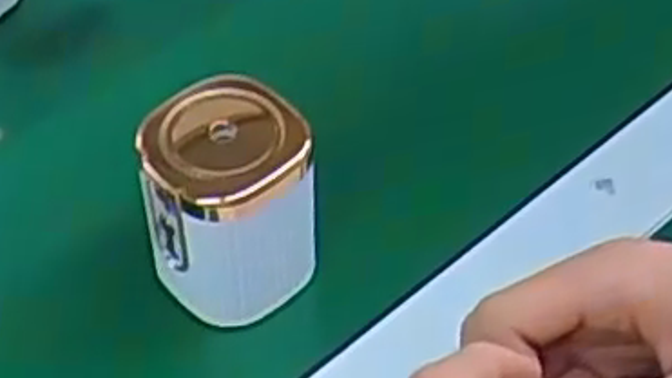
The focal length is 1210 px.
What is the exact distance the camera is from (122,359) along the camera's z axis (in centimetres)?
53.7

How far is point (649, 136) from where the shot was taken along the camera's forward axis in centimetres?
50.3

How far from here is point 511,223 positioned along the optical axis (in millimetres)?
472

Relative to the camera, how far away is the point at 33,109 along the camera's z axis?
57.0cm

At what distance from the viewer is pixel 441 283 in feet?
1.481

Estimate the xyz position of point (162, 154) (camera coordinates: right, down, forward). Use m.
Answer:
(-0.058, -0.012, 0.401)

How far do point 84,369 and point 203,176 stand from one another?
0.582ft

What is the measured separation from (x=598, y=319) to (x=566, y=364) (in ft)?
0.133

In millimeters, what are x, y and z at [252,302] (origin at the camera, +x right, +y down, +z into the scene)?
(-31, 42, 438)

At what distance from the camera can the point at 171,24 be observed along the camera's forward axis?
0.546m

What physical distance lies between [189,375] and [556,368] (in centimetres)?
20.6

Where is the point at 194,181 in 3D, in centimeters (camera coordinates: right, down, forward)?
(-4.6, -0.2, 39.2)

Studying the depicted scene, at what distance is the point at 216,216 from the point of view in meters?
0.394

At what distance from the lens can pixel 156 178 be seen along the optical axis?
1.317ft

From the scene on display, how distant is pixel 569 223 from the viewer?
1.555 ft
